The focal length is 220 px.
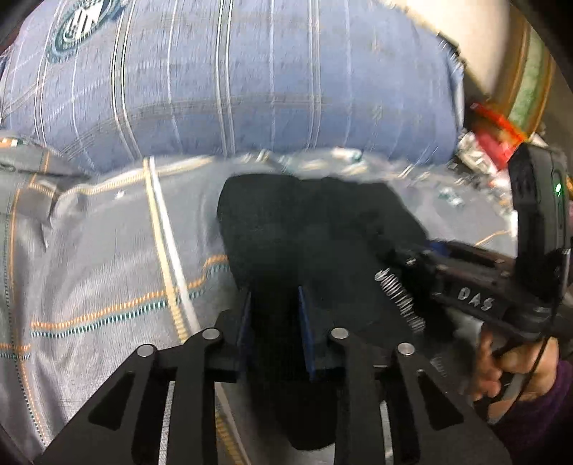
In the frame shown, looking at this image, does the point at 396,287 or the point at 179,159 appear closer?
the point at 396,287

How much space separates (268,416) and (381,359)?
8.1 cm

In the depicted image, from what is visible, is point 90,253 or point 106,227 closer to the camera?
point 90,253

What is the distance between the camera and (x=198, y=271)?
173 millimetres

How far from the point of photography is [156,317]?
141 millimetres

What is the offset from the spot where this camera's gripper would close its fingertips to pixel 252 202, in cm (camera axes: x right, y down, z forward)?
(-1.7, -5.8, 2.8)

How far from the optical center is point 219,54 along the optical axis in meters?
0.234

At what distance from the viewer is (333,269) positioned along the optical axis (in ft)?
0.464

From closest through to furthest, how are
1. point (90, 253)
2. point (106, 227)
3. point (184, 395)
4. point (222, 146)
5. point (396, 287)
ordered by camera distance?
point (184, 395) → point (396, 287) → point (90, 253) → point (106, 227) → point (222, 146)

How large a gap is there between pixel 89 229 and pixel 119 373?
8.28 inches

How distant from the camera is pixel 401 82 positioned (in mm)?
355

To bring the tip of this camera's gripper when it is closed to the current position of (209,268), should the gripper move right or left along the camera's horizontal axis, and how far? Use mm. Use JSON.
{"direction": "left", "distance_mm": 54}

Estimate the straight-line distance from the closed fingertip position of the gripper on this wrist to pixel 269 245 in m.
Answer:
0.030

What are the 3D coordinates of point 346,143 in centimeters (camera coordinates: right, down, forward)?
(14.4, -18.7, 40.6)

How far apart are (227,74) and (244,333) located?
1.087 ft

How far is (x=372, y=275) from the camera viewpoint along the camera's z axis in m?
0.143

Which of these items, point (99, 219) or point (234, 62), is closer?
point (99, 219)

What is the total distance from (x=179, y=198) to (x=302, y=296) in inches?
7.49

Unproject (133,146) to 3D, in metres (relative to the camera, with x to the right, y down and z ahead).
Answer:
(-0.215, -0.134, 0.263)

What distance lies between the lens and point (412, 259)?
0.137m

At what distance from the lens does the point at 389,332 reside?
0.114 m

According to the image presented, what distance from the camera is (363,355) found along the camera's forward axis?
0.211 feet

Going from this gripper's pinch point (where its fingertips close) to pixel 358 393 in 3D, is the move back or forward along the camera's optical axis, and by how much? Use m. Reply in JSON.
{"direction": "back", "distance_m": 0.082}

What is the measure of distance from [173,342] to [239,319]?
0.082 meters

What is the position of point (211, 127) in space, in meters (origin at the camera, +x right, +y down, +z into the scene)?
(-0.098, -0.164, 0.297)

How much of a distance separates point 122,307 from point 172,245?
0.074m

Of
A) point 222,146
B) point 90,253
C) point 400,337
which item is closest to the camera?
point 400,337
